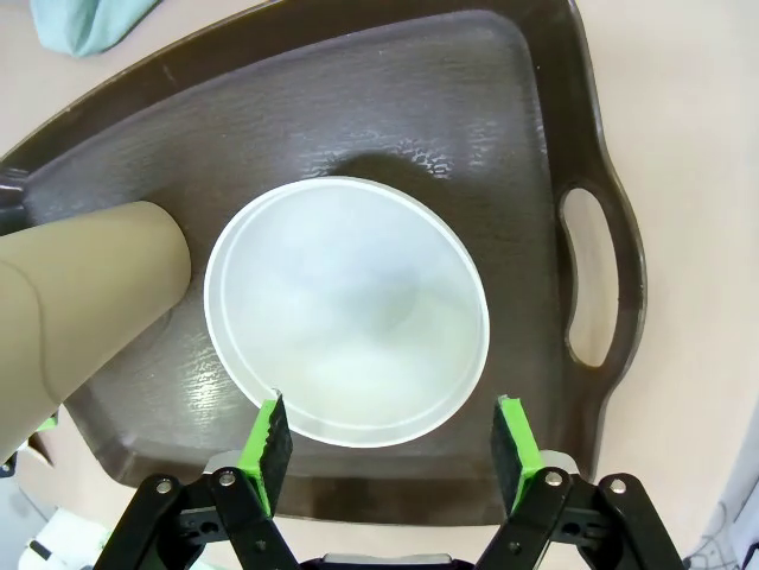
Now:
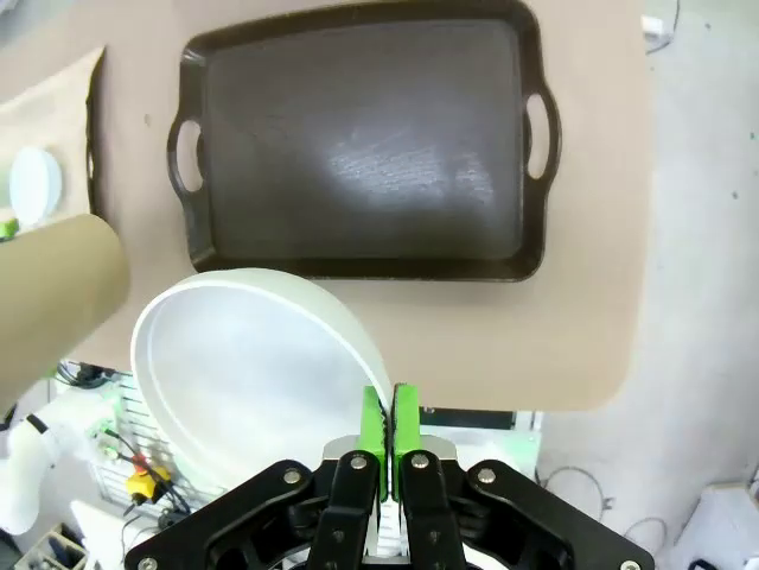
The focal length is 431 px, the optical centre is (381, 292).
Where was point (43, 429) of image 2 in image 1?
[47, 554]
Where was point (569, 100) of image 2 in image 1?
[653, 179]
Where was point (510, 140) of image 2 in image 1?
[532, 289]
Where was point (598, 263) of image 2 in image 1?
[679, 448]
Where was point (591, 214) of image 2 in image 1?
[679, 386]
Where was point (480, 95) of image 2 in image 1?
[459, 199]
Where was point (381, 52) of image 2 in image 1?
[235, 136]
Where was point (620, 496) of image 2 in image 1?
hidden
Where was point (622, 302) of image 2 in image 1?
[705, 482]
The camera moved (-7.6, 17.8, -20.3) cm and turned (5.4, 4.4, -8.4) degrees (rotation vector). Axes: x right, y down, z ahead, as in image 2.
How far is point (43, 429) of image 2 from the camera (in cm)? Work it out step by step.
In image 1: (47, 554)
Lens distortion: too large to triangulate
Depth ≈ 63.3 cm
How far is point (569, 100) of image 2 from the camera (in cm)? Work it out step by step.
In image 1: (653, 179)
Lens distortion: too large to triangulate
Depth ≈ 38.1 cm
